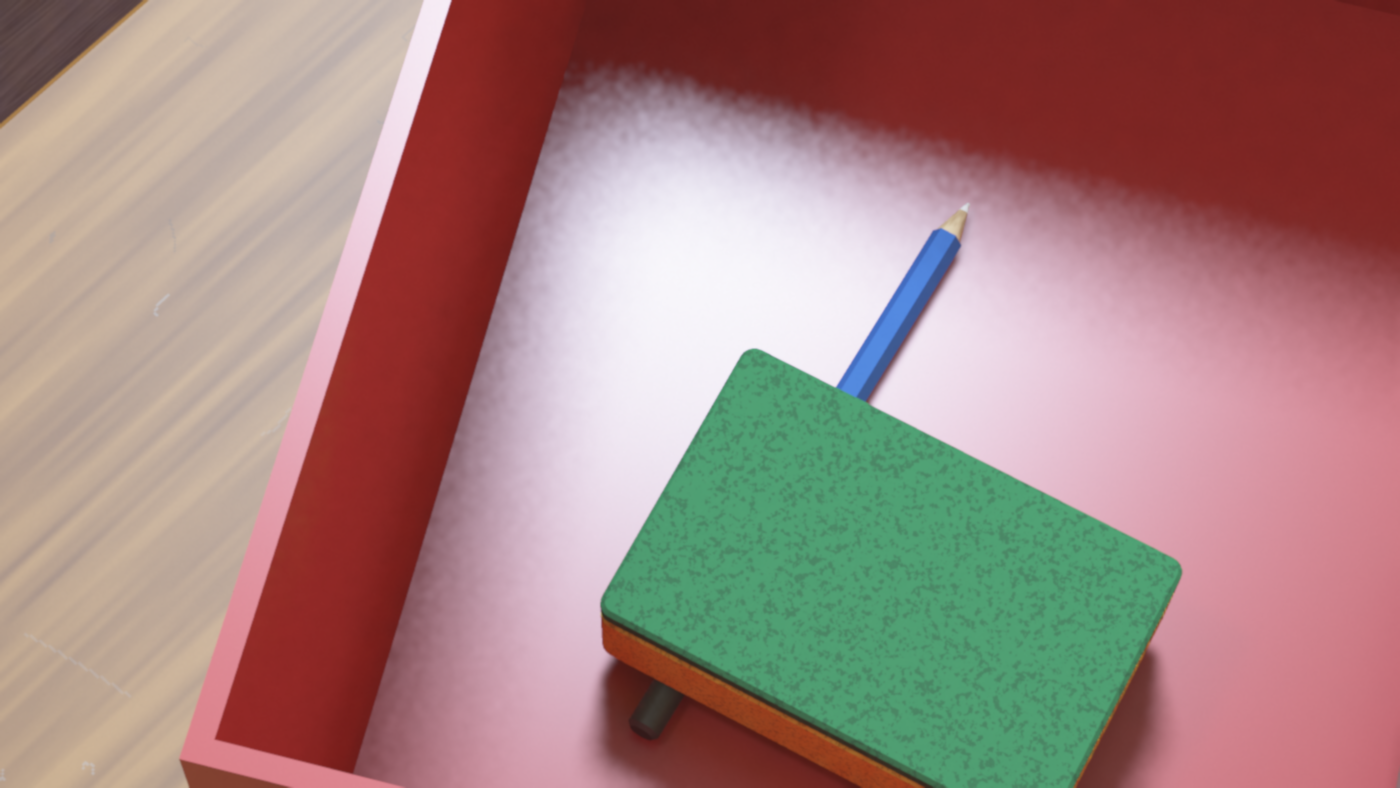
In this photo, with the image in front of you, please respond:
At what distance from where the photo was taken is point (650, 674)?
77.0cm

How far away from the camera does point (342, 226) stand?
2.707 feet

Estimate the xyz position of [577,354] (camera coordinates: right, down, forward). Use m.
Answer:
(-0.028, -0.009, 0.811)

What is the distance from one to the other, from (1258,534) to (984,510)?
0.08 metres

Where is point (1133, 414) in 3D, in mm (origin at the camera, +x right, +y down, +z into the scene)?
(98, 5, 809)

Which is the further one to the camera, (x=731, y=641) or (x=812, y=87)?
(x=812, y=87)

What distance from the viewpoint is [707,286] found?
81.8 cm

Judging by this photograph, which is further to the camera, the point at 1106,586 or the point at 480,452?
the point at 480,452

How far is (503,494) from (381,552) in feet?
0.22

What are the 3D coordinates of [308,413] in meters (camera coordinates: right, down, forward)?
(-0.068, 0.003, 0.622)

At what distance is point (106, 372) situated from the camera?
0.81 m

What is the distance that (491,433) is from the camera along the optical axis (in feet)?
2.63

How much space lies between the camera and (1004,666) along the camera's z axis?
0.74 meters

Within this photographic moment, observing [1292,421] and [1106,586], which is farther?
[1292,421]

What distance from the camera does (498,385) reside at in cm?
80.7

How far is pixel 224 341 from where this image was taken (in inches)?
32.00

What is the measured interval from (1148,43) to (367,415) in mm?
256

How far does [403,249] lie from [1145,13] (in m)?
0.25

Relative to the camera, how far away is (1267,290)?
2.698ft

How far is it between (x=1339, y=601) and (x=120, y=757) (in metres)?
0.27

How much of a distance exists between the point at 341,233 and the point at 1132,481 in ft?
0.62
